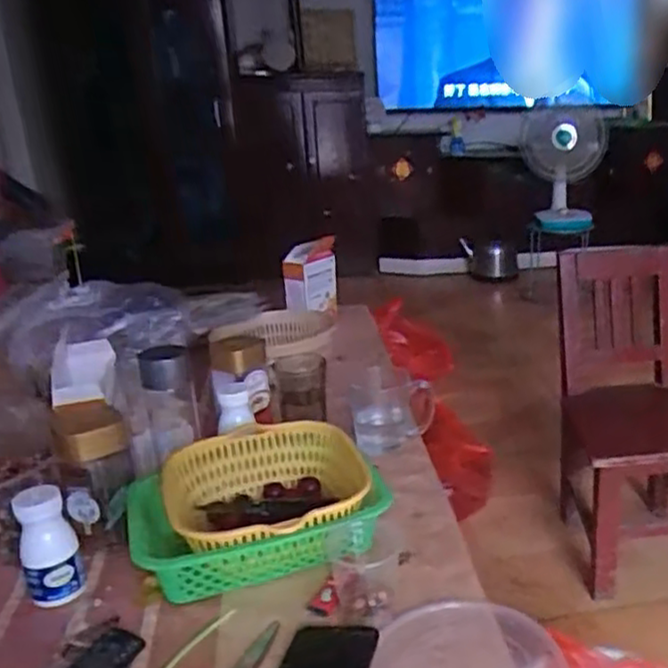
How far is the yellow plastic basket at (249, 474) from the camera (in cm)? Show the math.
Endpoints: (165, 513), (365, 459)
Physical size ~ 22.0 cm
Size in the image = sqrt((365 - 165)**2 + (513 - 459)**2) = 207 px
Focal length ~ 710 px
Distance = focal length * physical size / size in the image = 710 * 22.0 / 207 = 75.5 cm
